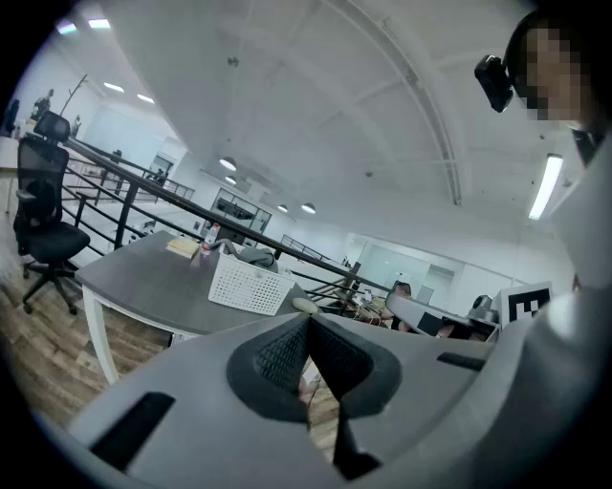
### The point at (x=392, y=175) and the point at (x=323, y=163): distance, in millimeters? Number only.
1945

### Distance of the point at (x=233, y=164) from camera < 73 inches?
Nope.

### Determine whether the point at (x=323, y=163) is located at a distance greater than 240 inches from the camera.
Nope.

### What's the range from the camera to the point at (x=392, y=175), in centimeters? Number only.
316.2

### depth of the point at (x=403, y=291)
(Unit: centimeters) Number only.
154.4

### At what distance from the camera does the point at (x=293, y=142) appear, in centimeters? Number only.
353.7

